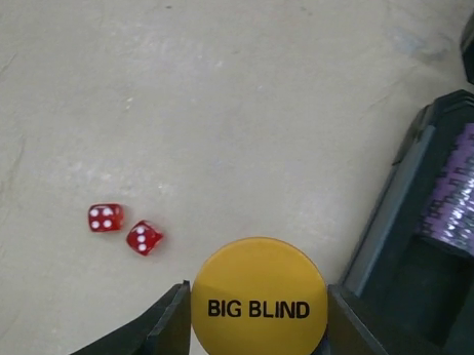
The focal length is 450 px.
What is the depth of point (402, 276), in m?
0.263
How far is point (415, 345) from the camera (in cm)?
8.6
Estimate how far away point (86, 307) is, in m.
0.290
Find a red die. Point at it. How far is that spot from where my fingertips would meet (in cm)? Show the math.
Where the fingertips would meet: pixel (261, 290), depth ≈ 14.6 cm
Red die: pixel (105, 213), depth ≈ 27.8 cm
Ahead = object depth − fingertip depth = 27.8 − 14.6 = 13.2 cm
Right of the fingertips ≈ -10.0 cm
Down from the fingertips ≈ -1.5 cm
Straight-line distance = √(ahead² + right² + down²) = √(13.2² + (-10.0)² + (-1.5)²) = 16.6 cm
